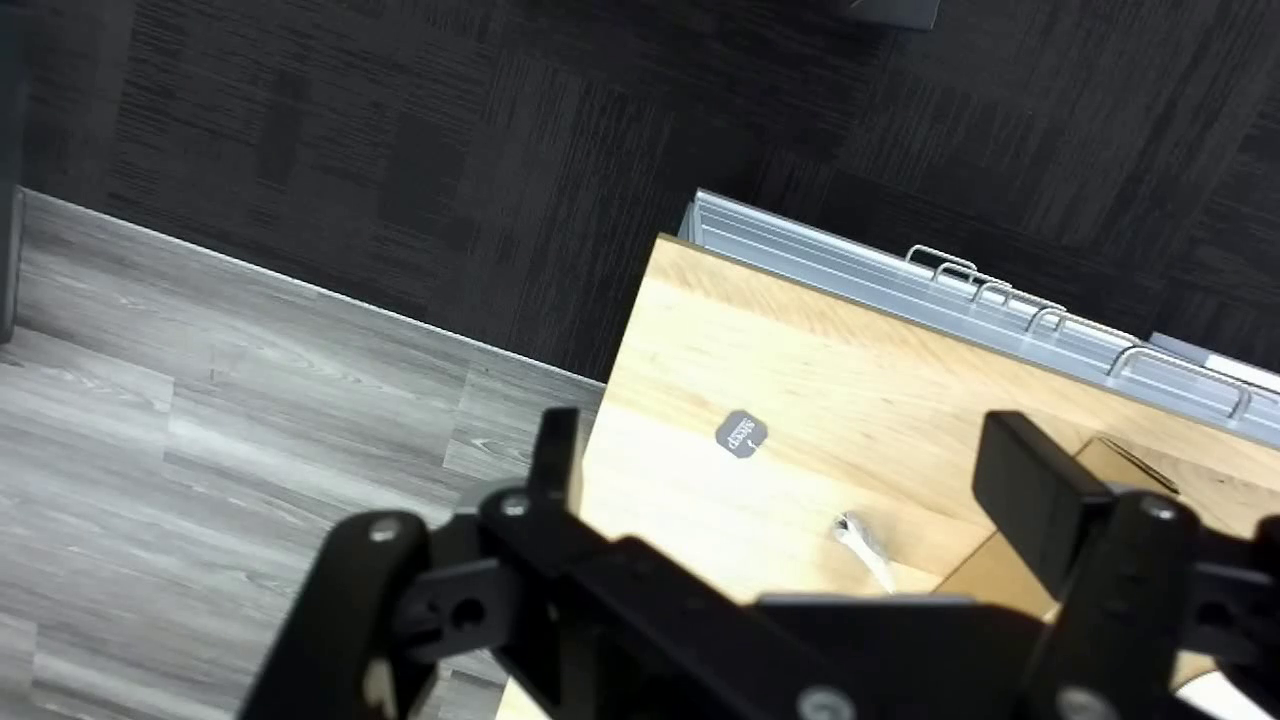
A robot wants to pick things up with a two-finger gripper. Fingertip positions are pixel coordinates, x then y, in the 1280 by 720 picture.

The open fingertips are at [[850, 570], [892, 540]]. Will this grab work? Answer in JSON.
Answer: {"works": true}

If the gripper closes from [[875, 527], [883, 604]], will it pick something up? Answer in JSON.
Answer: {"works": false, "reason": "slips"}

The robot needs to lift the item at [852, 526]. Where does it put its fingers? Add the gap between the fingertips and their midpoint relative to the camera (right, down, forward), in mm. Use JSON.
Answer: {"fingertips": [[846, 566], [891, 534]], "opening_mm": 36, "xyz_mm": [146, 123, 480]}

